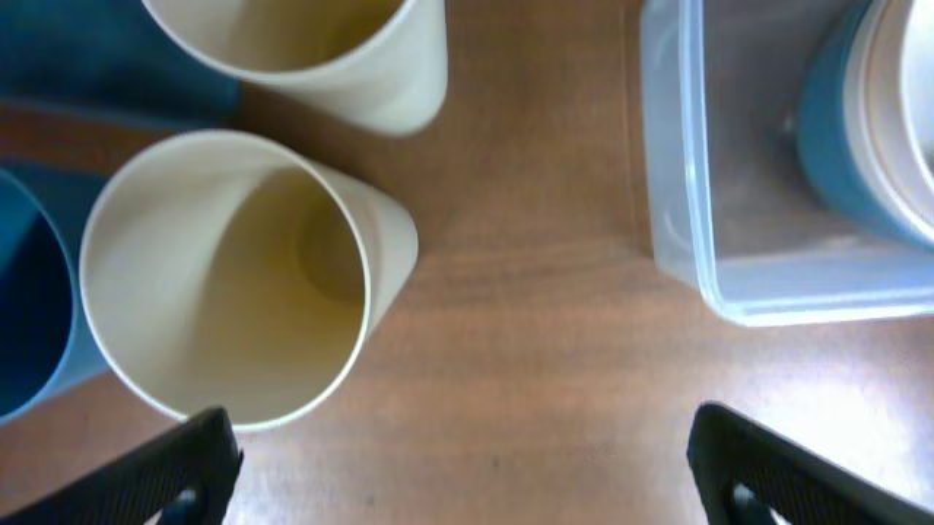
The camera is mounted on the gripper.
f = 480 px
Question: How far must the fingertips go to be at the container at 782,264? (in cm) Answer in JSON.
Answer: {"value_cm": 28.4}

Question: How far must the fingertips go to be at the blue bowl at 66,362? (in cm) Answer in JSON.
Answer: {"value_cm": 13.6}

